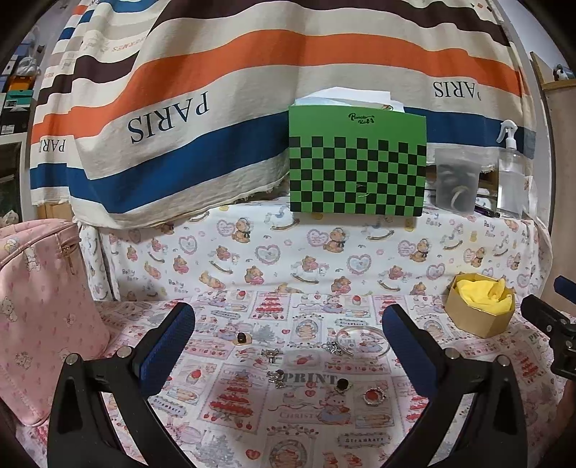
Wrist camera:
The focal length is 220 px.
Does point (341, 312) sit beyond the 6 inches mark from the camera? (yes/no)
Yes.

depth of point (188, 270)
34.7 centimeters.

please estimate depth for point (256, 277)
33.2 centimeters.

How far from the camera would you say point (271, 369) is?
19.6 centimeters.

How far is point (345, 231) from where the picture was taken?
29.2 centimeters.

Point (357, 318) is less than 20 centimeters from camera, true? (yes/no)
No.

